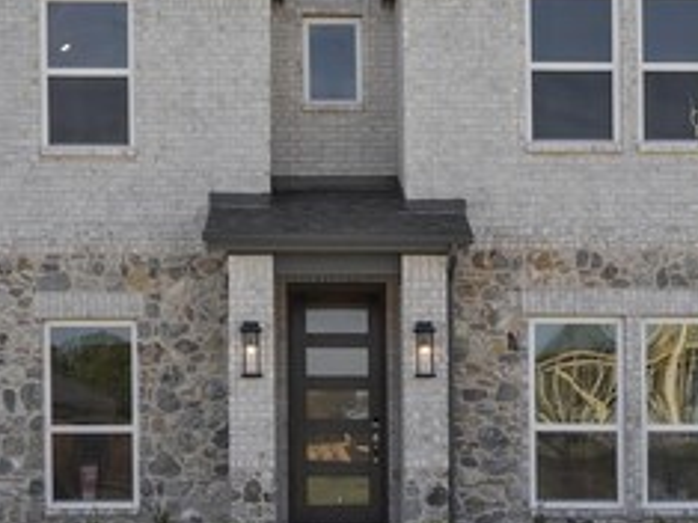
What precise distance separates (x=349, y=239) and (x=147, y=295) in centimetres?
219

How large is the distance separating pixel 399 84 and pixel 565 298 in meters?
2.75

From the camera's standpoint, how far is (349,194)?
64.4ft

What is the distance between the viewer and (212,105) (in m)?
19.0

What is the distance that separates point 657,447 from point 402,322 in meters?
2.81

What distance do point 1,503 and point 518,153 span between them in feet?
19.7

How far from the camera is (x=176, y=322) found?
62.1ft

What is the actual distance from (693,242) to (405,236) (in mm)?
2894

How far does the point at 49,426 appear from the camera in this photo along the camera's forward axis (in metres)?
18.9

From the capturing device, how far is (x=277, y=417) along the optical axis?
1899cm

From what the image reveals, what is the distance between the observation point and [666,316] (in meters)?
18.8

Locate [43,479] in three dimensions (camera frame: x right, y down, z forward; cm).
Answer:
(-292, 208, 1879)

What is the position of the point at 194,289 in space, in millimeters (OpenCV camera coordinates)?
(-1493, 270, 18900)

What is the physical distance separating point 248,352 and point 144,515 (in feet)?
6.55

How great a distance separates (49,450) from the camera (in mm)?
18859

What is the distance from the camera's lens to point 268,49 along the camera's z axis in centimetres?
1902

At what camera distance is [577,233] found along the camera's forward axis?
1885 centimetres

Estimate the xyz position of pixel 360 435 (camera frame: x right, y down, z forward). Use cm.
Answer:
(12, 172, 1937)
